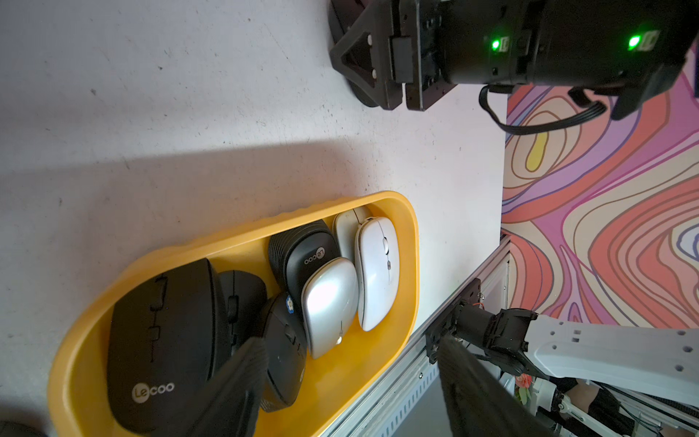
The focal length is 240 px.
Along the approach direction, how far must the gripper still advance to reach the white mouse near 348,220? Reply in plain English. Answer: Only counting the approach direction, the white mouse near 348,220 is forward of the fingertip plane by 150 mm.
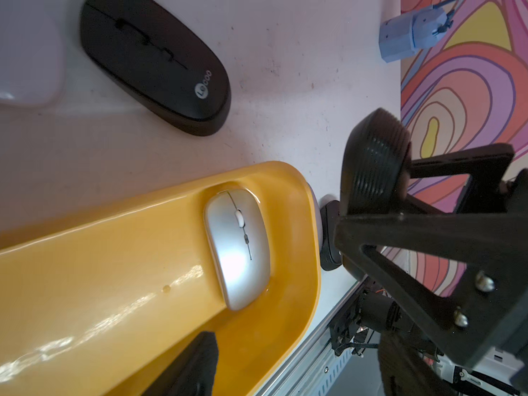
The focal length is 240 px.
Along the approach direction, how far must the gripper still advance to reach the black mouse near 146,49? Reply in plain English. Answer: Only counting the approach direction, the black mouse near 146,49 is forward of the fingertip plane by 111 mm.
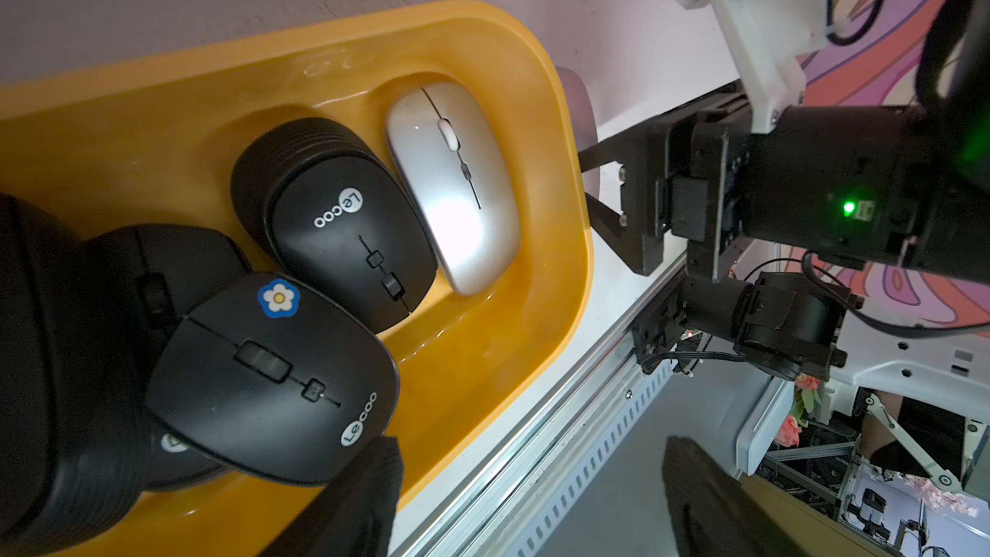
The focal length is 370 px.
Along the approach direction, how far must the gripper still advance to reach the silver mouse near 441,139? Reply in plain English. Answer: Only counting the approach direction, the silver mouse near 441,139 is forward of the fingertip plane by 122 mm.
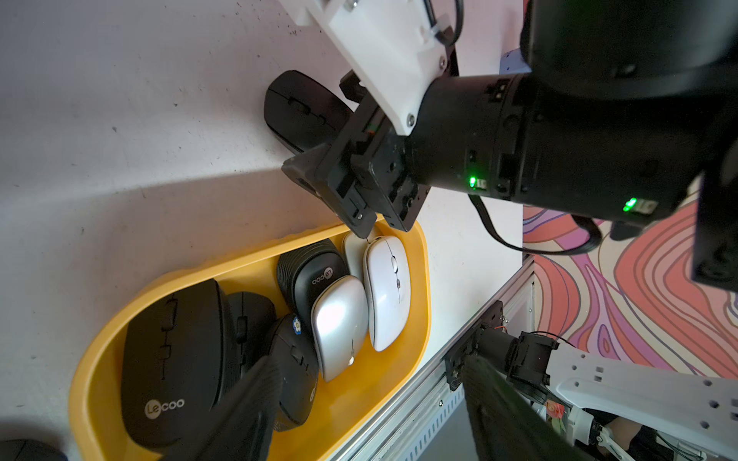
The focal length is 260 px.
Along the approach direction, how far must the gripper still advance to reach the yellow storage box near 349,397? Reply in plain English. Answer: Only counting the approach direction, the yellow storage box near 349,397 is forward of the fingertip plane by 84 mm.
